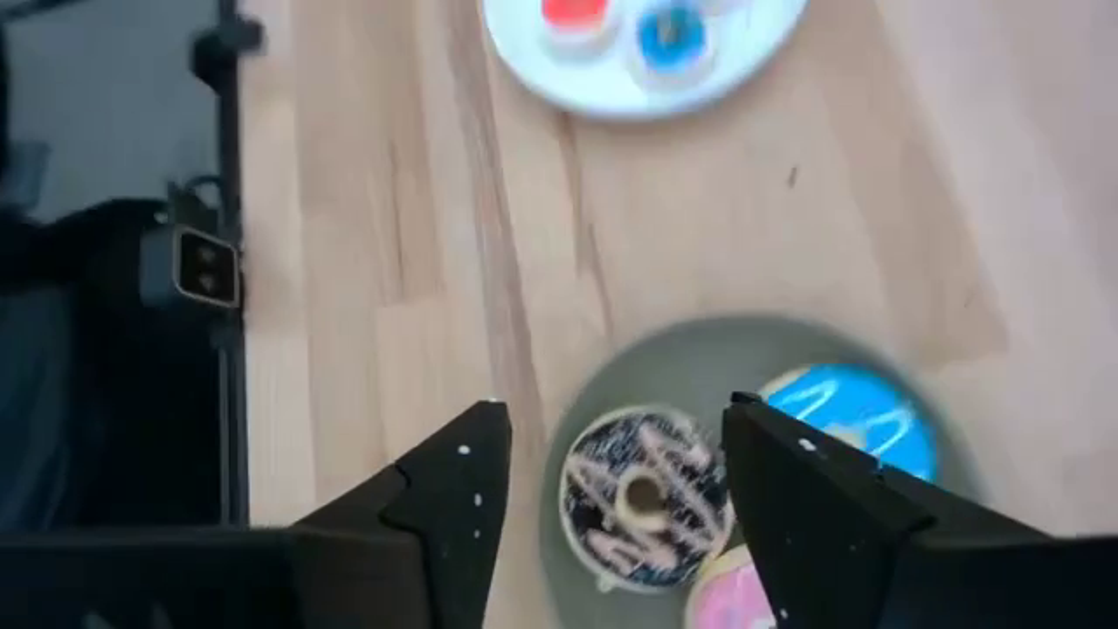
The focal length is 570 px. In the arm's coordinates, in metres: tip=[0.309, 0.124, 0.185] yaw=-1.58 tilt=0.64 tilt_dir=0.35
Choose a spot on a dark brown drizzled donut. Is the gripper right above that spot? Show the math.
Dark brown drizzled donut: at (645, 495)
Going straight down, the gripper lands at: (673, 434)
Gap right in the image ≈ -0.014 m
Gap up in the image ≈ -0.027 m
Image right, in the arm's axes = (cos(yaw), sin(yaw)) = (cos(-1.58), sin(-1.58)) = (-0.009, -1.000)
Image up, in the arm's axes = (-sin(yaw), cos(yaw)) = (1.000, -0.009)
Move = gap right * image right + gap up * image up = -0.014 * (-0.009, -1.000) + (-0.027) * (1.000, -0.009) = (-0.027, 0.014) m
Goal = tip + move = (0.309, 0.124) + (-0.027, 0.014) = (0.282, 0.138) m
Length of the move = sqrt((-0.027)^2 + 0.014^2) = 0.030 m
Lined up (within 0.02 m)? 0.030 >= 0.02, so no
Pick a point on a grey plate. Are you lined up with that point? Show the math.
Grey plate: at (699, 357)
Going straight down, the gripper lands at: (673, 434)
Gap right in the image ≈ 0.013 m
Gap up in the image ≈ 0.039 m
Image right, in the arm's axes = (cos(yaw), sin(yaw)) = (cos(-1.58), sin(-1.58)) = (-0.009, -1.000)
Image up, in the arm's axes = (-sin(yaw), cos(yaw)) = (1.000, -0.009)
Move = gap right * image right + gap up * image up = 0.013 * (-0.009, -1.000) + 0.039 * (1.000, -0.009) = (0.039, -0.013) m
Goal = tip + move = (0.309, 0.124) + (0.039, -0.013) = (0.348, 0.111) m
Length of the move = sqrt(0.039^2 + (-0.013)^2) = 0.041 m
Lined up (within 0.02 m)? 0.041 >= 0.02, so no
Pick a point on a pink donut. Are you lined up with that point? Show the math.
Pink donut: at (743, 600)
Going straight down, the gripper lands at: (673, 434)
Gap right in the image ≈ 0.026 m
Gap up in the image ≈ -0.067 m
Image right, in the arm's axes = (cos(yaw), sin(yaw)) = (cos(-1.58), sin(-1.58)) = (-0.009, -1.000)
Image up, in the arm's axes = (-sin(yaw), cos(yaw)) = (1.000, -0.009)
Move = gap right * image right + gap up * image up = 0.026 * (-0.009, -1.000) + (-0.067) * (1.000, -0.009) = (-0.067, -0.025) m
Goal = tip + move = (0.309, 0.124) + (-0.067, -0.025) = (0.242, 0.099) m
Length of the move = sqrt((-0.067)^2 + (-0.025)^2) = 0.072 m
Lined up (within 0.02 m)? 0.072 >= 0.02, so no
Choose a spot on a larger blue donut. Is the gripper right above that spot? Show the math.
Larger blue donut: at (851, 416)
Going straight down, the gripper lands at: (673, 434)
Gap right in the image ≈ 0.077 m
Gap up in the image ≈ 0.007 m
Image right, in the arm's axes = (cos(yaw), sin(yaw)) = (cos(-1.58), sin(-1.58)) = (-0.009, -1.000)
Image up, in the arm's axes = (-sin(yaw), cos(yaw)) = (1.000, -0.009)
Move = gap right * image right + gap up * image up = 0.077 * (-0.009, -1.000) + 0.007 * (1.000, -0.009) = (0.006, -0.077) m
Goal = tip + move = (0.309, 0.124) + (0.006, -0.077) = (0.315, 0.047) m
Length of the move = sqrt(0.006^2 + (-0.077)^2) = 0.077 m
Lined up (within 0.02 m)? 0.077 >= 0.02, so no
